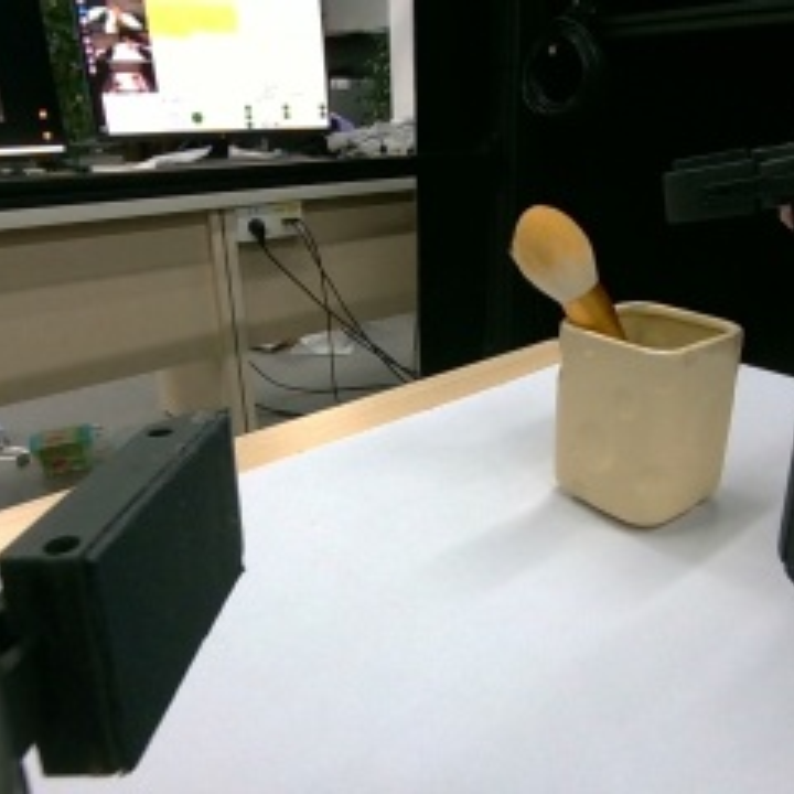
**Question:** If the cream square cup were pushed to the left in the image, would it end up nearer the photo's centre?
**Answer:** Yes

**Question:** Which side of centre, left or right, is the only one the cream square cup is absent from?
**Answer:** Left

